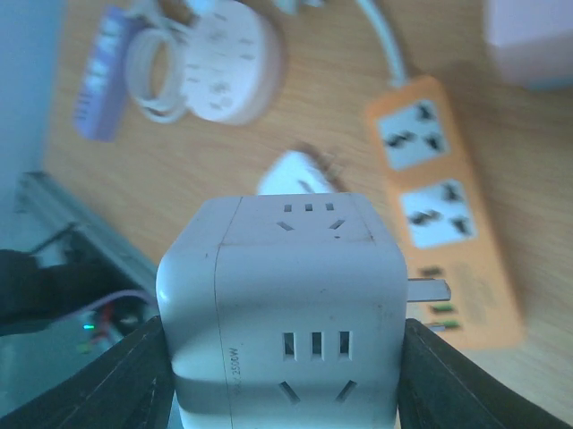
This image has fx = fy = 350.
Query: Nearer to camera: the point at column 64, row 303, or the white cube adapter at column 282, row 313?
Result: the white cube adapter at column 282, row 313
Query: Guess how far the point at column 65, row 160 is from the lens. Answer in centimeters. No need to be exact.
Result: 54 cm
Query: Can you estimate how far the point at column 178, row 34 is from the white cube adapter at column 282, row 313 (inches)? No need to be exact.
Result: 14 in
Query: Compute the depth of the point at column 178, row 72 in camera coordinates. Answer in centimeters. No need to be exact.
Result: 36 cm
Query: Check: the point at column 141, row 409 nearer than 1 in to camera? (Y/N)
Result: N
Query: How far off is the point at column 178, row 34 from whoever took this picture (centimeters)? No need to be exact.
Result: 36 cm
